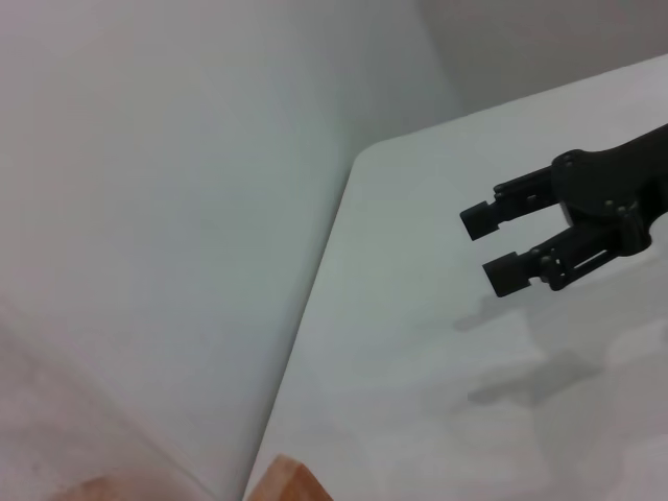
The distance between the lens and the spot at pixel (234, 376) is 0.48 m.
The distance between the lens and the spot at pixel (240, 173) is 0.52 m.
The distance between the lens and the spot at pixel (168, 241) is 0.43 m.
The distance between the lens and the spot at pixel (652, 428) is 0.35 m.
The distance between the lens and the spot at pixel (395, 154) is 0.70 m.
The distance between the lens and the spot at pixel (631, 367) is 0.39 m.
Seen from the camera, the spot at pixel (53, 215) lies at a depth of 0.35 m.
